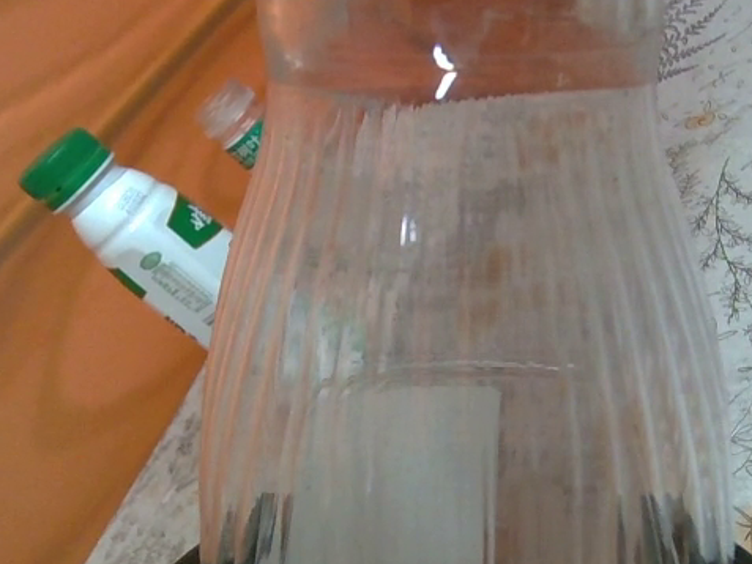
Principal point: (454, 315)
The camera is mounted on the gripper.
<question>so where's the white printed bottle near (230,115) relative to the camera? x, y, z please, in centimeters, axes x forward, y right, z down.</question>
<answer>38.5, -14.1, -12.5</answer>
